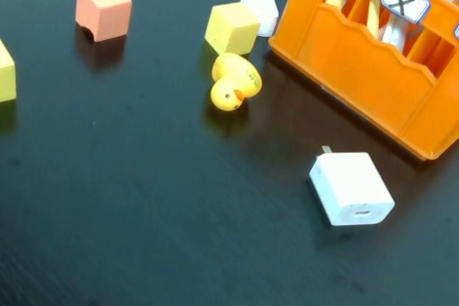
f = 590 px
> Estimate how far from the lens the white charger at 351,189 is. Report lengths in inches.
18.2 in
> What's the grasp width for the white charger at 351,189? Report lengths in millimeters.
53 mm
